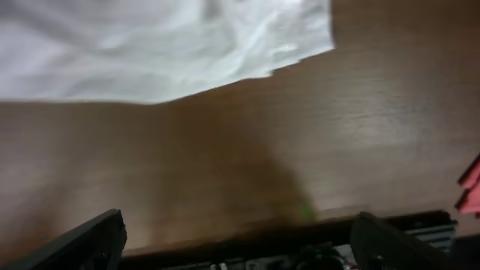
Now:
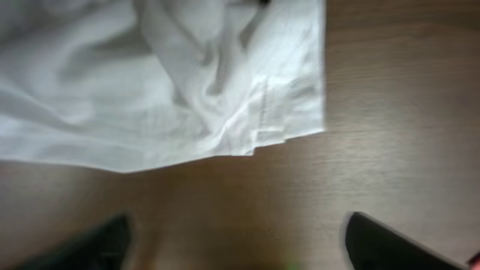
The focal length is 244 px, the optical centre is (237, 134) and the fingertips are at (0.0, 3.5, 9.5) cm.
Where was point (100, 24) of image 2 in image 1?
out of view
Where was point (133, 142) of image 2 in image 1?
[163, 67]
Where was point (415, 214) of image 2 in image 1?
[413, 135]
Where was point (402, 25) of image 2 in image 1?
out of view
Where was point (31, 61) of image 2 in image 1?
out of view
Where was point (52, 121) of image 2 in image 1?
[90, 48]
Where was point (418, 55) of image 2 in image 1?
out of view
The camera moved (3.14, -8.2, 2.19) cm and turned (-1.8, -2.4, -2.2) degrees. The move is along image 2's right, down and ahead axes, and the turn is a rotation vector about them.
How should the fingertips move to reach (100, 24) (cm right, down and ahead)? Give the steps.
In image 1: out of view, so can't triangulate
Depth by eye ≈ 17.4 cm
Right of the camera = (x - centre x) · depth / focal length = (100 - 237) · 17.4 / 244 = -9.8 cm
Down from the camera = (y - centre y) · depth / focal length = (24 - 134) · 17.4 / 244 = -7.8 cm
From the fingertips = (right, down, depth) - fingertips = (-9.8, -7.8, 17.4) - (0.0, 3.5, 9.5) = (-9.8, -11.3, 7.9) cm
If I closed now, would that point be between the fingertips? no
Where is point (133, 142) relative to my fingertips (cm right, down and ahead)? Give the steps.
In image 1: (163, 67)
Lens distortion: small
With the camera's turn undone = (163, 67) rotated by (1.8, 2.4, 2.2) degrees = (176, 57)
Shift in y = 57 - 142 = -85 px
Pixels from centre = 57 - 134 = -77 px
Depth = (focal length · move down - pixels from centre · move ahead) / shift = (244 · (-8.2) - (-77) · 2.19) / (-85) = (-2000.8 - (-168.63)) / (-85) = -1832.17 / (-85) = 21.6 cm
Right of the camera = (x - centre x) · depth / focal length = (133 - 237) · 21.6 / 244 = -9.2 cm
Down from the camera = (y - centre y) · depth / focal length = (142 - 134) · 21.6 / 244 = 0.7 cm
From the fingertips = (right, down, depth) - fingertips = (-9.2, 0.7, 21.6) - (0.0, 3.5, 9.5) = (-9.2, -2.8, 12.1) cm
If I closed now, would that point be between the fingertips? no
